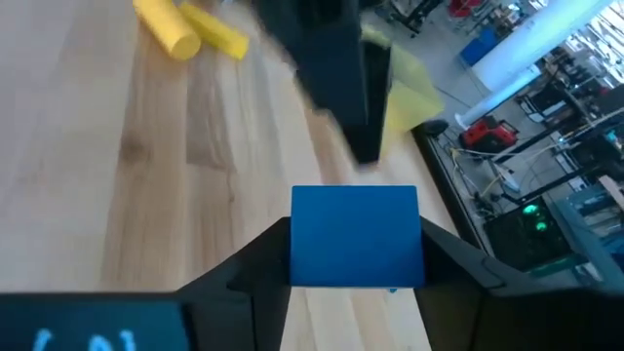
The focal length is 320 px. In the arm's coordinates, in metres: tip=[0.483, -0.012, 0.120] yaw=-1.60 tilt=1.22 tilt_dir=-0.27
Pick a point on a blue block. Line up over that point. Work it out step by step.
Blue block: at (356, 237)
Spot straight below the gripper: (345, 231)
Gap right in the picture ~ -0.008 m, after correcting for the viewing angle (in raw pixels, the point is right of the landing spot)
Gap up in the picture ~ -0.013 m
Picture right, in the arm's axes = (cos(yaw), sin(yaw)) = (cos(-1.60), sin(-1.60)) = (-0.029, -1.000)
Picture up, in the arm's axes = (-sin(yaw), cos(yaw)) = (1.000, -0.029)
Move = gap right * picture right + gap up * picture up = -0.008 * (-0.029, -1.000) + (-0.013) * (1.000, -0.029) = (-0.013, 0.008) m
Target = tip + move = (0.483, -0.012) + (-0.013, 0.008) = (0.470, -0.004) m
Distance to move = sqrt((-0.013)**2 + 0.008**2) = 0.015 m
Lined up already (within 0.02 m)? 0.015 < 0.02, so yes
